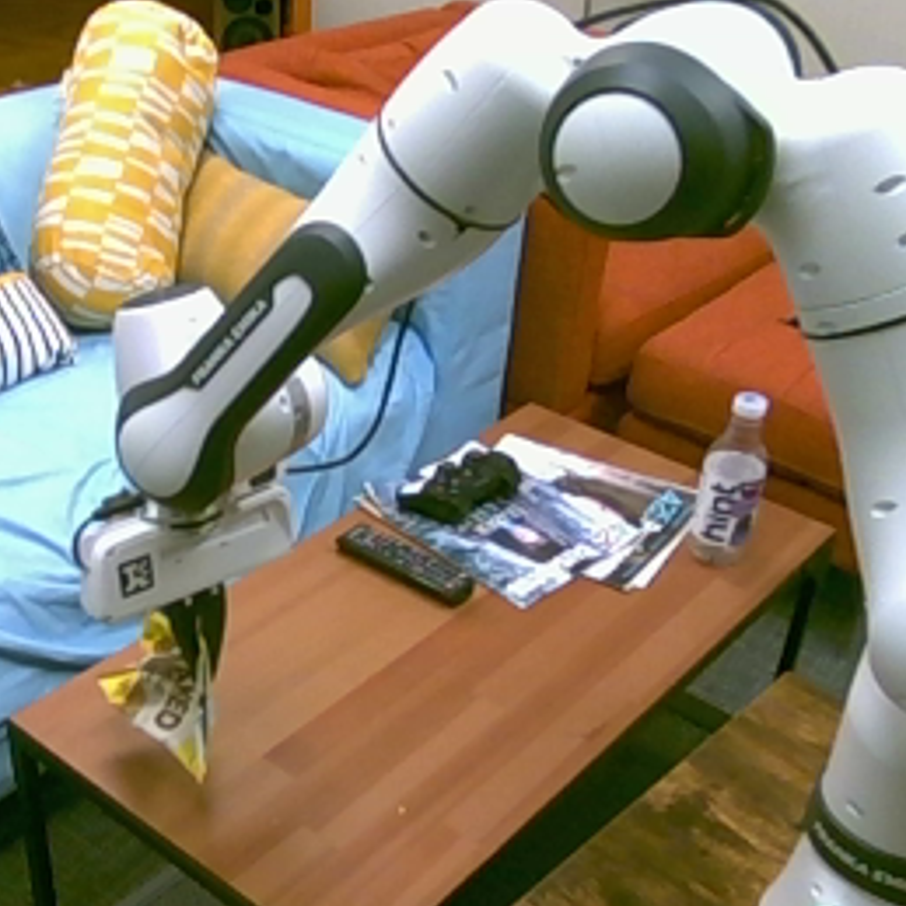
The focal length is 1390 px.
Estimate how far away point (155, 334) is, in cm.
106.3
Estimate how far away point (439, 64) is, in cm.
84.9
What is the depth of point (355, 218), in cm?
87.6
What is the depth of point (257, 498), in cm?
117.5
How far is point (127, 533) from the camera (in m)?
1.122
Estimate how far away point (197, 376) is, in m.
0.947
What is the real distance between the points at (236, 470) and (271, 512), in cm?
21.2
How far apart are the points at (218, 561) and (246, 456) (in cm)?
20.4
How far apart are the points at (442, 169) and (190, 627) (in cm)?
49.0
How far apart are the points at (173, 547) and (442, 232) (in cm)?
39.4
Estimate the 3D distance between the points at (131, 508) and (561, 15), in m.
0.505
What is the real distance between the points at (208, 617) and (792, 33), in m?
0.642
